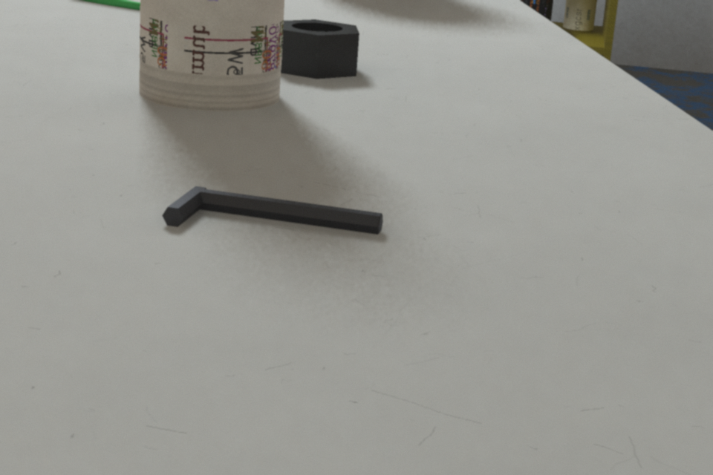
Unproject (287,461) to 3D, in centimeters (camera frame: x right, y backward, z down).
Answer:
(-1.4, -25.8, 4.4)

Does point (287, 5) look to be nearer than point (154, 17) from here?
No

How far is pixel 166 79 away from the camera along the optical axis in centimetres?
53.2

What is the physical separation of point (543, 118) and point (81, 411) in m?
0.331

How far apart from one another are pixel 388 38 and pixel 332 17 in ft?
0.225

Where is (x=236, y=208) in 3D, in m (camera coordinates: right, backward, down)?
(-0.037, -0.402, -0.009)

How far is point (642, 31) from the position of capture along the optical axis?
13.571ft

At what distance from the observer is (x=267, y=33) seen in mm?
534

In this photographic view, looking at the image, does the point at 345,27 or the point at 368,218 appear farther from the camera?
the point at 345,27

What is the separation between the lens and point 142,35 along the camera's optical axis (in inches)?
21.27

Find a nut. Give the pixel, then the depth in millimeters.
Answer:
(319, 49), 602 millimeters

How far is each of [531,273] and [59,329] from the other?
135mm

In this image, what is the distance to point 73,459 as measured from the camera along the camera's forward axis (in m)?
0.253

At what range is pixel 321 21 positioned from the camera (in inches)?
25.09

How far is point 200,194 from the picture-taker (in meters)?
0.405

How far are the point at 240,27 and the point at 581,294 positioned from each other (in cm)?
22.1

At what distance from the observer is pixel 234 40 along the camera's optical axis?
0.525 m

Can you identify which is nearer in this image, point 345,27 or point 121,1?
point 345,27
